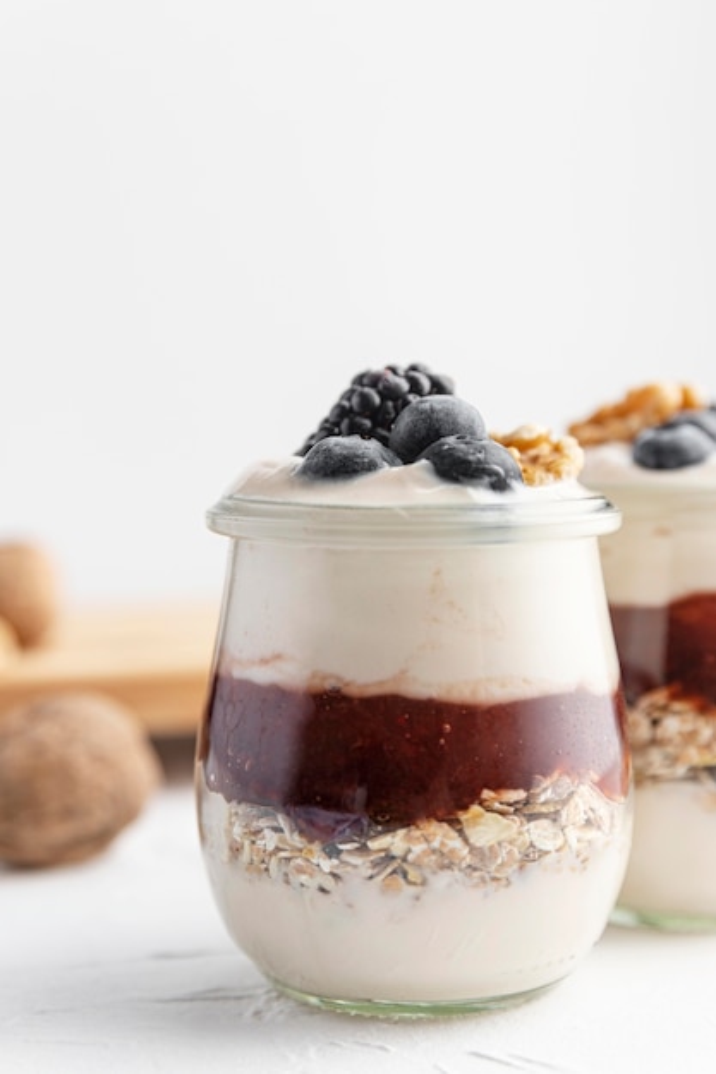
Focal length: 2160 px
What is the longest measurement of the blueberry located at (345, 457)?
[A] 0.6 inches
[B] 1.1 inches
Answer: [A] 0.6 inches
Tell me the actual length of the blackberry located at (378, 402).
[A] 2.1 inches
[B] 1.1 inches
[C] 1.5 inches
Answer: [B] 1.1 inches
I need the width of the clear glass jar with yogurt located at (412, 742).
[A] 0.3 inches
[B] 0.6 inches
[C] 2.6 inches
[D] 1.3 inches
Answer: [C] 2.6 inches
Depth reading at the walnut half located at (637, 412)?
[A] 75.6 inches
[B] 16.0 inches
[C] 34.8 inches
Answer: [B] 16.0 inches
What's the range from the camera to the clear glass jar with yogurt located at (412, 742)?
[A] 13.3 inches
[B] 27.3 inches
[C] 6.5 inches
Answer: [A] 13.3 inches
